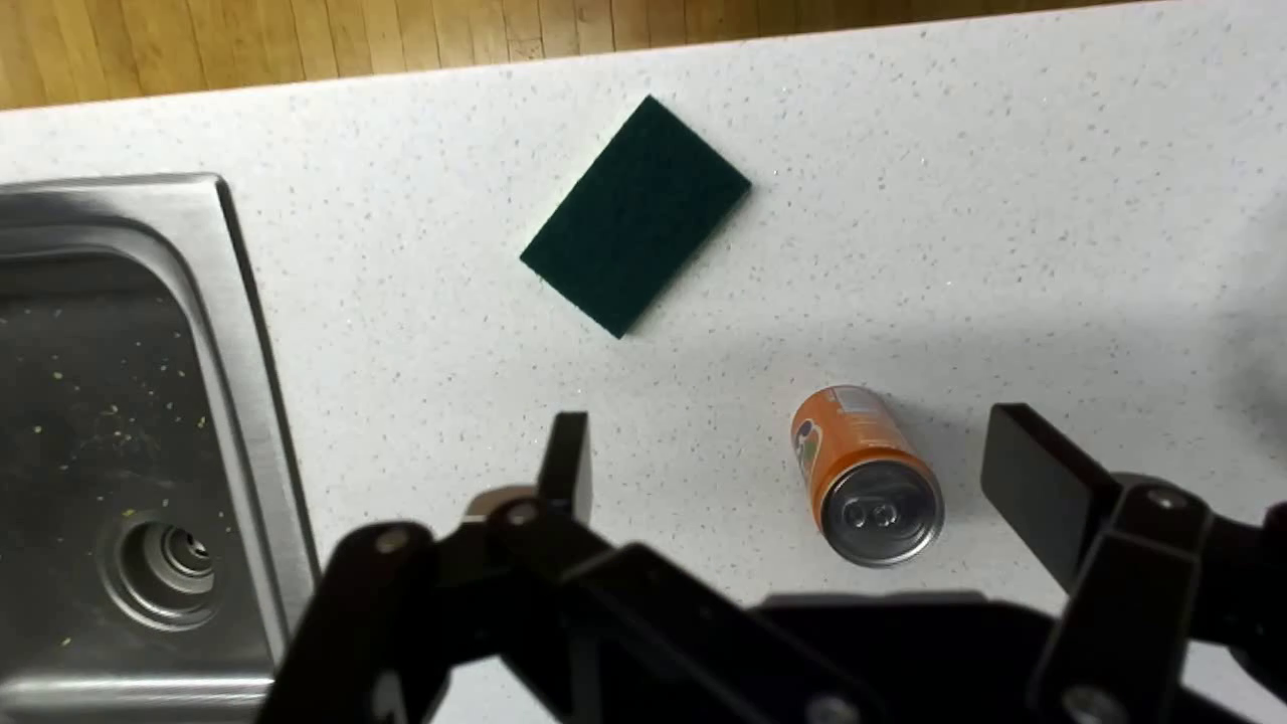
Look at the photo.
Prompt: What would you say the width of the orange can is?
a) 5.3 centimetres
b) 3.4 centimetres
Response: a

